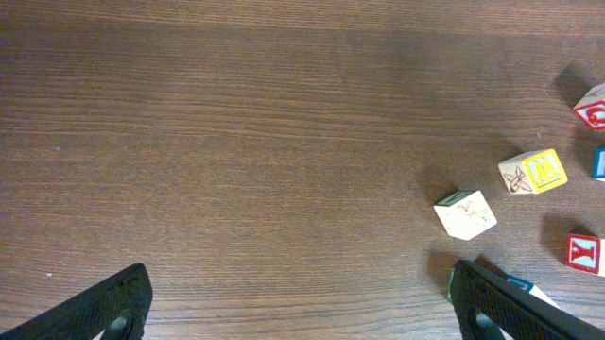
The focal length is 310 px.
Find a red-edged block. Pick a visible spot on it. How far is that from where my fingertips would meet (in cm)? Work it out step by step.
Where the fingertips would meet: at (300, 279), depth: about 9.5 cm
Red-edged block: at (582, 245), depth: about 26.4 cm
Forward = object depth - fingertip depth = 26.4 - 9.5 = 16.9 cm
Right of the fingertips: about 24.4 cm
Down from the fingertips: about 3.1 cm
Total distance = sqrt(forward^2 + right^2 + down^2) = sqrt(16.9^2 + 24.4^2 + 3.1^2) = 29.8 cm
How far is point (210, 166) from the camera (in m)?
0.275
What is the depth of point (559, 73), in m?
0.293
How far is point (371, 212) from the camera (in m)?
0.276
